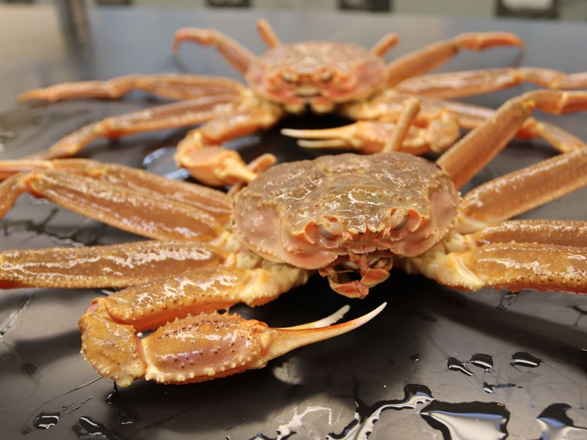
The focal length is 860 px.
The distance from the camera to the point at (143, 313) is 17.4 in.
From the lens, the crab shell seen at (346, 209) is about 17.3 in away.
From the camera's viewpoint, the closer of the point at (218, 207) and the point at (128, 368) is the point at (128, 368).
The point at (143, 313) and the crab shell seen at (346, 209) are 4.6 in apart.
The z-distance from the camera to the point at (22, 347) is 19.0 in.
